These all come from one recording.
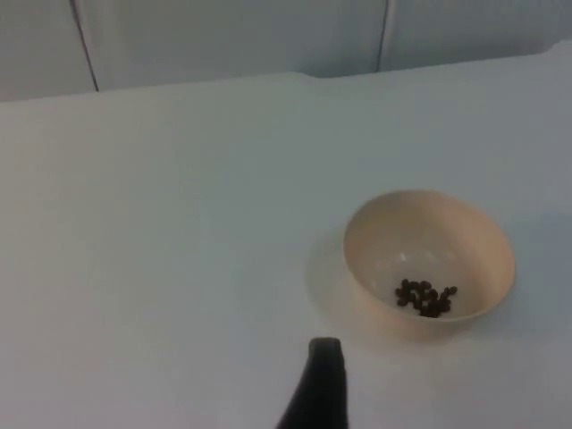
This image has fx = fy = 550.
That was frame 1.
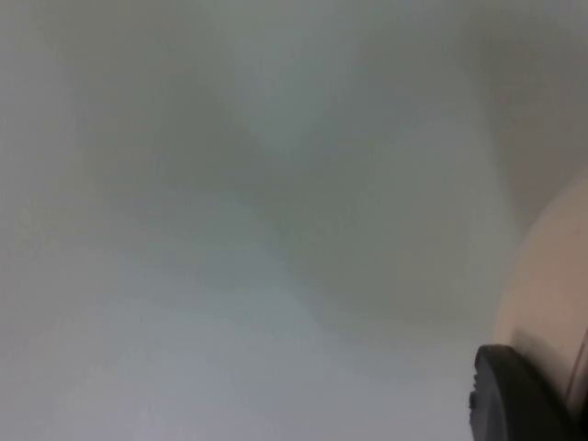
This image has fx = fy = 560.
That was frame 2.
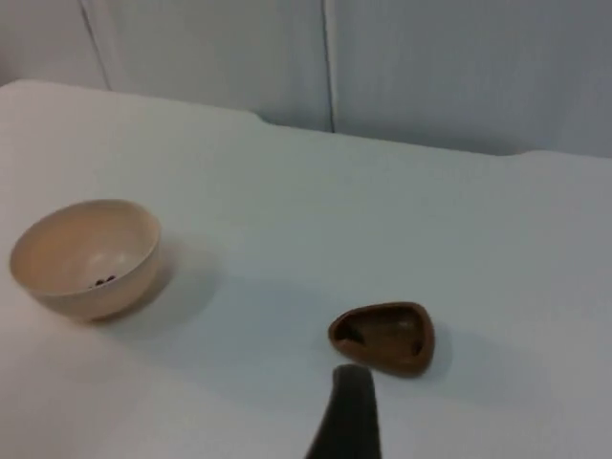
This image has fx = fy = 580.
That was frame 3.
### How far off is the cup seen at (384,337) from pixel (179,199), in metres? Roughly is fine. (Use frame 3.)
Roughly 0.34 metres

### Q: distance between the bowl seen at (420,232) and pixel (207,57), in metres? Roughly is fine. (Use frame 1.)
Roughly 0.38 metres

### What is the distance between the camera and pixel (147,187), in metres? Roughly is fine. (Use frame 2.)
Roughly 0.22 metres

